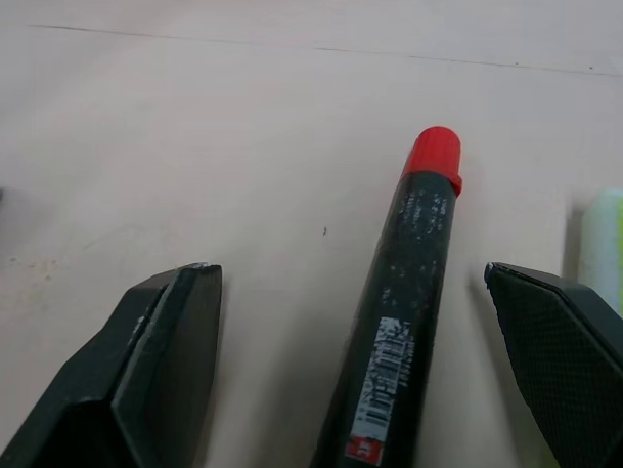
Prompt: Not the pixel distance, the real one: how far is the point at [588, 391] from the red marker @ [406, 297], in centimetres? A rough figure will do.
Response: 3 cm.

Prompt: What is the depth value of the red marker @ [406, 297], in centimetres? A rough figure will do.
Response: 9 cm.

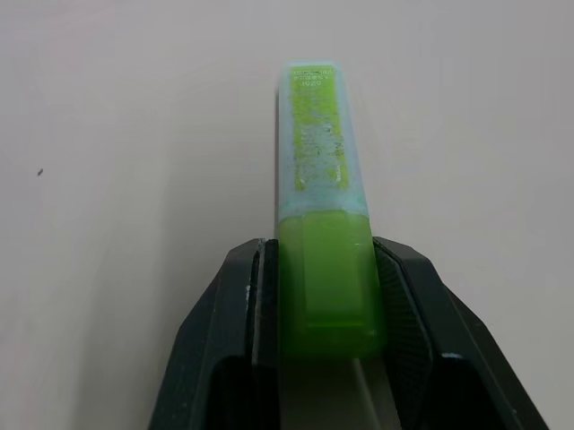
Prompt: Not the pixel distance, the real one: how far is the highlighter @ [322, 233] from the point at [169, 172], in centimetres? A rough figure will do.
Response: 7 cm.

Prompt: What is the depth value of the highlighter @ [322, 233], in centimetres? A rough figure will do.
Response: 8 cm.

